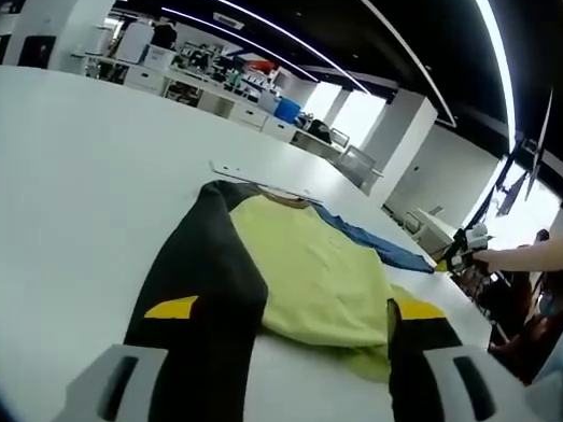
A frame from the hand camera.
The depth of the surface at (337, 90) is 5692 millimetres.
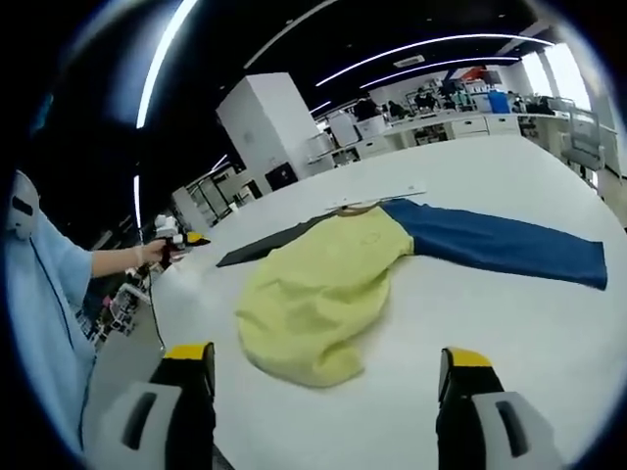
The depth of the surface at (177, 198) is 4779 millimetres.
